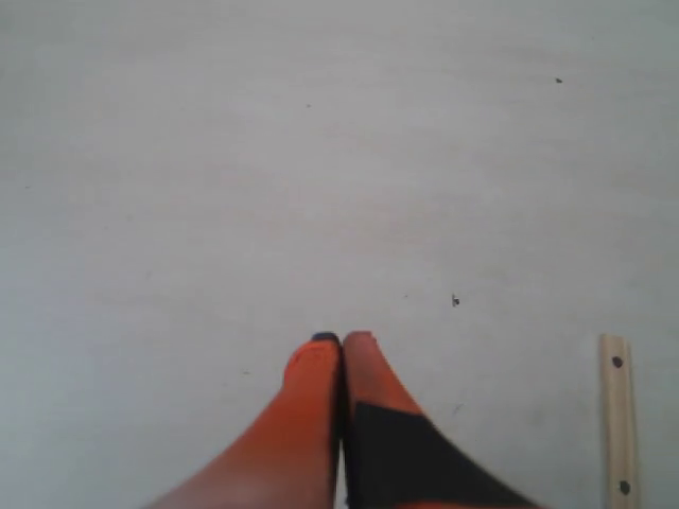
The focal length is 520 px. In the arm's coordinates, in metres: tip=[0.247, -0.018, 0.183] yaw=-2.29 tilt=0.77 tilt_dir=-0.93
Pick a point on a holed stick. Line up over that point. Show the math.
Holed stick: at (619, 418)
Spot straight below the gripper: (269, 416)
Error right in the image ≈ 0.219 m
Error up in the image ≈ 0.002 m
Image right, in the arm's axes = (cos(yaw), sin(yaw)) = (cos(-2.29), sin(-2.29)) = (-0.659, -0.752)
Image up, in the arm's axes = (-sin(yaw), cos(yaw)) = (0.752, -0.659)
Move = error right × image right + error up × image up = 0.219 × (-0.659, -0.752) + 0.002 × (0.752, -0.659) = (-0.143, -0.166) m
Target = tip + move = (0.247, -0.018) + (-0.143, -0.166) = (0.104, -0.184) m
Length of the move = √((-0.143)² + (-0.166)²) = 0.219 m
Already lined up (within 0.02 m)? 0.219 ≥ 0.02, so no
